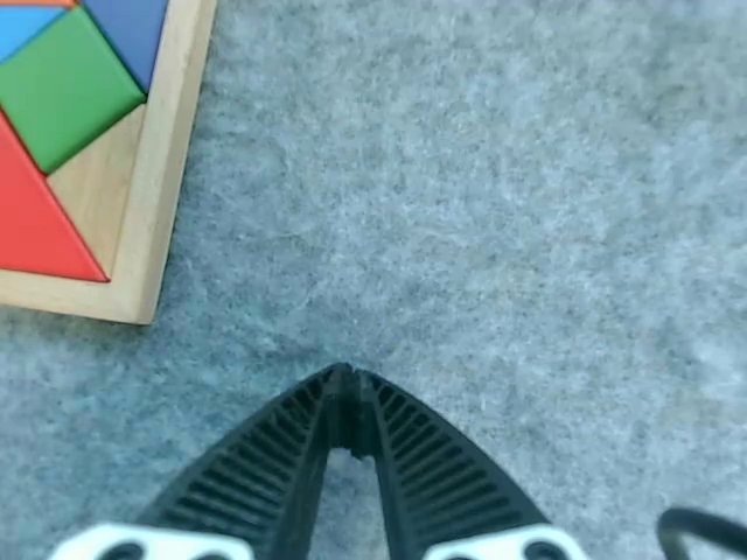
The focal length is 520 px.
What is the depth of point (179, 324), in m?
0.144
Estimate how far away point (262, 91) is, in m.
0.150
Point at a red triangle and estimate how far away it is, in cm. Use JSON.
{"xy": [40, 239], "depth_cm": 14.1}
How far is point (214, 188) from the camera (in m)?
0.148
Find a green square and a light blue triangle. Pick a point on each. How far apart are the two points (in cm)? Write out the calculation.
Green square: at (65, 86), depth ≈ 14.6 cm
Light blue triangle: at (29, 26), depth ≈ 15.1 cm
Difference in the image plane ≈ 2.5 cm
Depth difference = 15.1 - 14.6 = 0.5 cm
Total distance = √(difference in the image plane² + depth difference²) = √(2.5² + 0.5²) = 2.5 cm
